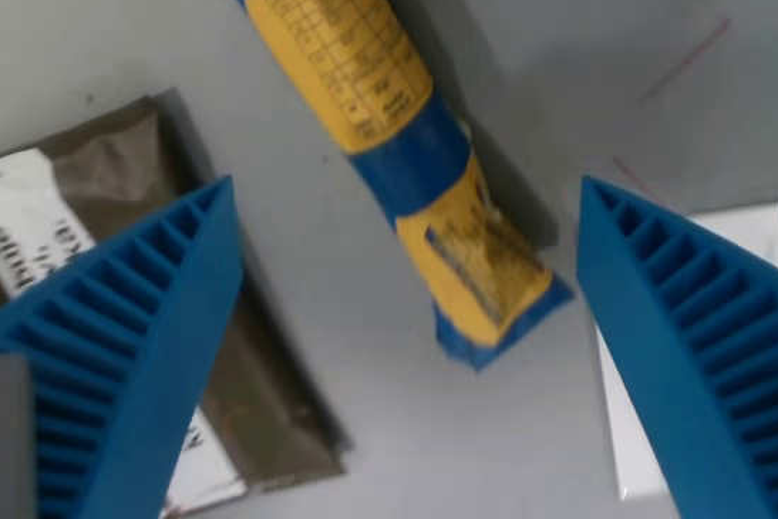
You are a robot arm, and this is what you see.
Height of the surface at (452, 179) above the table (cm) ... 2.9
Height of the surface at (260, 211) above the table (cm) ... 0.0
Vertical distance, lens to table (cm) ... 24.2
